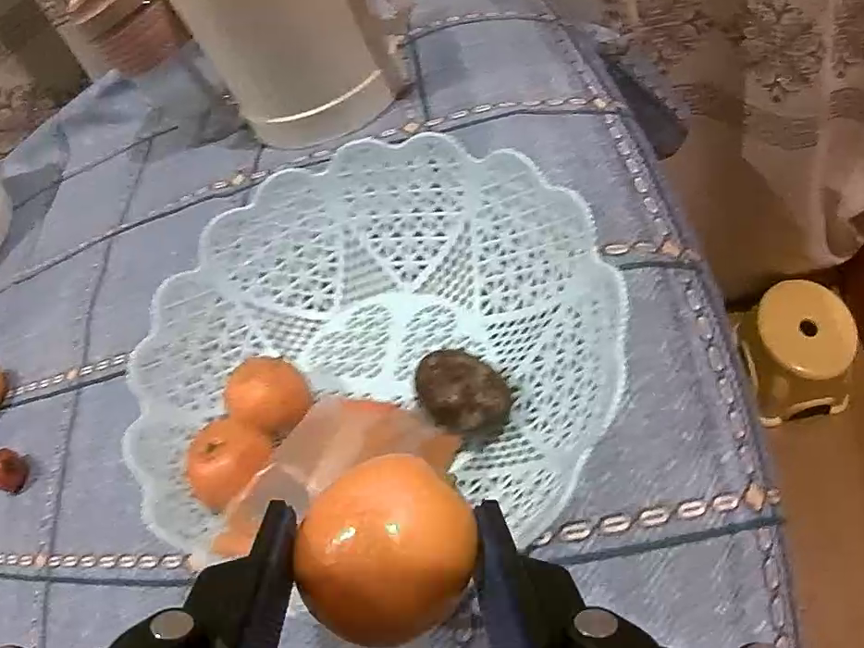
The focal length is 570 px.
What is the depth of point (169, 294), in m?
0.267
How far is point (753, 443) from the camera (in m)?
0.202
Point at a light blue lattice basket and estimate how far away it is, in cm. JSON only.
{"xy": [376, 259], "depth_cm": 28.7}
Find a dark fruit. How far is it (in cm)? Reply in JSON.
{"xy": [459, 389], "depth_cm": 21.7}
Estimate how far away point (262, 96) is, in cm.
35.0
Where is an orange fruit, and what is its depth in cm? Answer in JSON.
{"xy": [387, 539], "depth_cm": 10.1}
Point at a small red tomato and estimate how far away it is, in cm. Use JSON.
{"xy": [6, 468], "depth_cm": 31.2}
